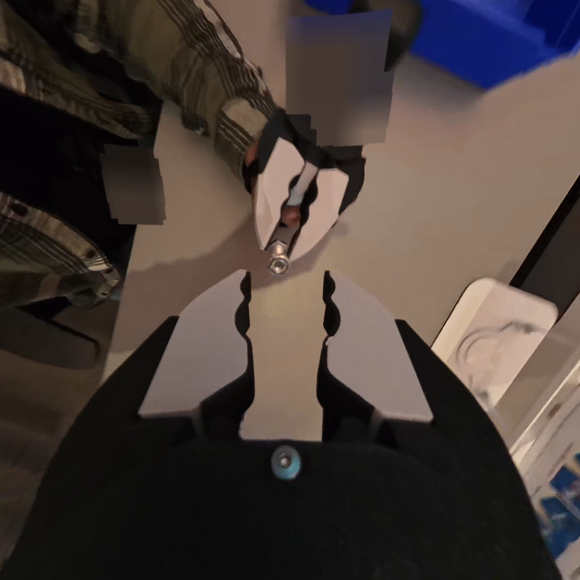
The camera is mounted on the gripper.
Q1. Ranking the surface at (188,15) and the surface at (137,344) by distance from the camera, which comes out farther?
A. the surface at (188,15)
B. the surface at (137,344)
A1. B

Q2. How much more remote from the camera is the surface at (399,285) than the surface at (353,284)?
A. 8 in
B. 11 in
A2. B

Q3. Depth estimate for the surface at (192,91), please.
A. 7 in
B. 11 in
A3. B

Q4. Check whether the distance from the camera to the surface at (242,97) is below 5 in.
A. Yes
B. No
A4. B

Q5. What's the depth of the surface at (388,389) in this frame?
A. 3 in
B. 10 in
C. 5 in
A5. A

